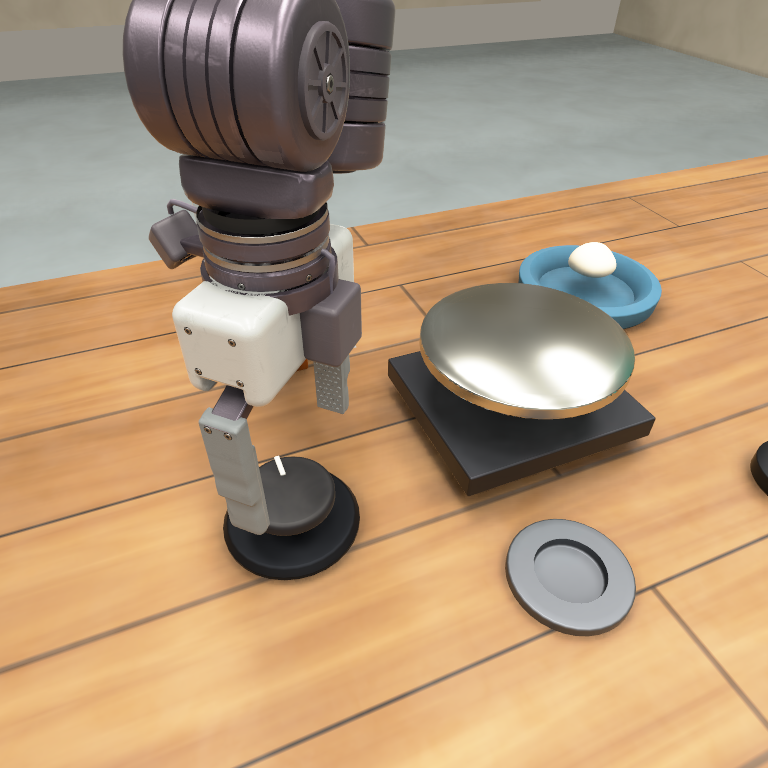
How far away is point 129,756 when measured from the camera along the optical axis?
0.337 metres

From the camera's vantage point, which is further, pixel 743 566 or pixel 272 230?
pixel 743 566

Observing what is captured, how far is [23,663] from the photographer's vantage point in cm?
37.6

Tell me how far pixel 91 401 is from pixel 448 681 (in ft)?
1.334

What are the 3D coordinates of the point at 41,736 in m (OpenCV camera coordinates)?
(-0.198, 0.204, 0.344)

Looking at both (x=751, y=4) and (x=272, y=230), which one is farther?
(x=751, y=4)

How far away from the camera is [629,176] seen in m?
3.117

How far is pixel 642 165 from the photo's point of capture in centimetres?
324.0

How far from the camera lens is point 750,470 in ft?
1.665

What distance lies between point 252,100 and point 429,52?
5.783 meters

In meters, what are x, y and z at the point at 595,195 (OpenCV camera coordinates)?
(0.336, -0.299, 0.944)

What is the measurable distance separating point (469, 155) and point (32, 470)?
3.222 metres

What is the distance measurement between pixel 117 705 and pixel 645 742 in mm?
313

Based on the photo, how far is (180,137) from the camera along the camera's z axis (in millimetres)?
244

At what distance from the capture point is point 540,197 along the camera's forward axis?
93.5 cm

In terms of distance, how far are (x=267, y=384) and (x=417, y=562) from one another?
0.698ft

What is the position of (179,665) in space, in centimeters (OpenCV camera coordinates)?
(-12.9, 17.8, 37.6)

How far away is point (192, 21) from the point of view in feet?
0.710

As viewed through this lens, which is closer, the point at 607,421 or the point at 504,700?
the point at 504,700

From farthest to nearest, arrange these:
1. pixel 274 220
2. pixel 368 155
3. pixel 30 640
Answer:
pixel 30 640
pixel 368 155
pixel 274 220

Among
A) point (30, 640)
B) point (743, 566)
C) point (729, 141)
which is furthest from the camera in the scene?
point (729, 141)

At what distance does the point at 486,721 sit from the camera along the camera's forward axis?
0.354m

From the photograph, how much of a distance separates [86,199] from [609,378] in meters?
2.966
